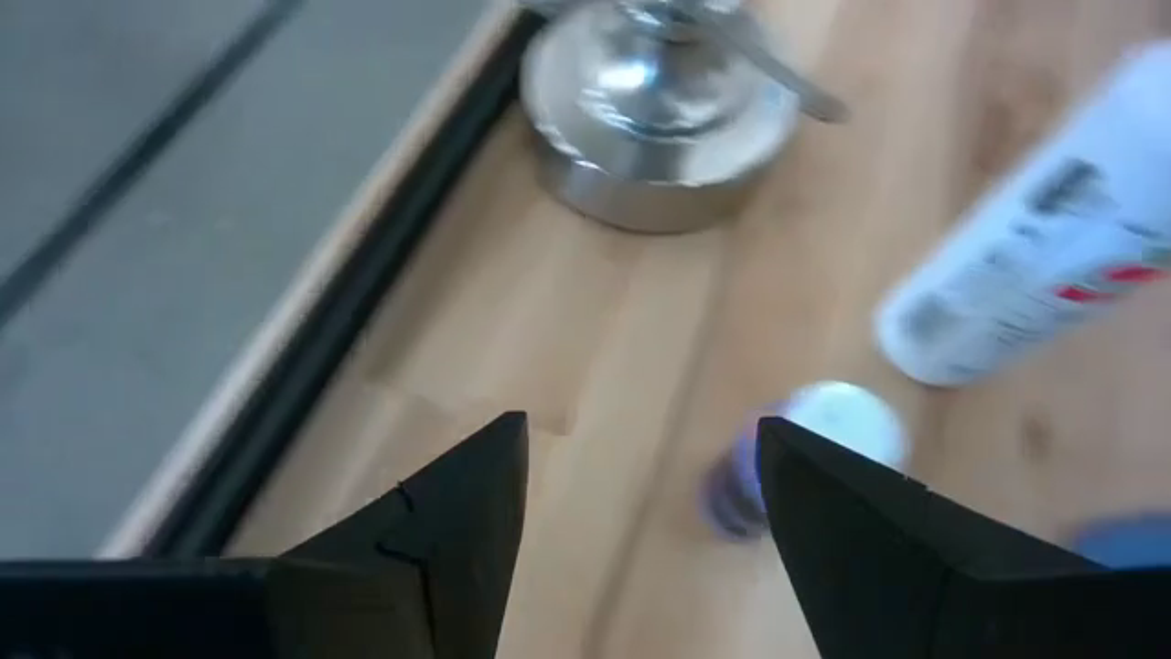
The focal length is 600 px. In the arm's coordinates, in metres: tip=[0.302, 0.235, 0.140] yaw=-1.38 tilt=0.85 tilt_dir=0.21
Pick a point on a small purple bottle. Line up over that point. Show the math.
Small purple bottle: at (831, 409)
Where the gripper would land: (628, 550)
Error right in the image ≈ 0.047 m
Error up in the image ≈ 0.017 m
Image right, in the arm's axes = (cos(yaw), sin(yaw)) = (cos(-1.38), sin(-1.38)) = (0.190, -0.982)
Image up, in the arm's axes = (-sin(yaw), cos(yaw)) = (0.982, 0.190)
Move = error right × image right + error up × image up = 0.047 × (0.190, -0.982) + 0.017 × (0.982, 0.190) = (0.026, -0.043) m
New position = tip + move = (0.302, 0.235) + (0.026, -0.043) = (0.328, 0.192) m
Distance to move = √(0.026² + (-0.043)²) = 0.050 m
Lined up already (within 0.02 m)? 0.050 ≥ 0.02, so no
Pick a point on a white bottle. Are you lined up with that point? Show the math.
White bottle: at (1058, 244)
Where the gripper would land: (628, 550)
Error right in the image ≈ 0.121 m
Error up in the image ≈ 0.065 m
Image right, in the arm's axes = (cos(yaw), sin(yaw)) = (cos(-1.38), sin(-1.38)) = (0.190, -0.982)
Image up, in the arm's axes = (-sin(yaw), cos(yaw)) = (0.982, 0.190)
Move = error right × image right + error up × image up = 0.121 × (0.190, -0.982) + 0.065 × (0.982, 0.190) = (0.087, -0.106) m
New position = tip + move = (0.302, 0.235) + (0.087, -0.106) = (0.389, 0.129) m
Distance to move = √(0.087² + (-0.106)²) = 0.137 m
Lined up (within 0.02 m)? 0.137 ≥ 0.02, so no
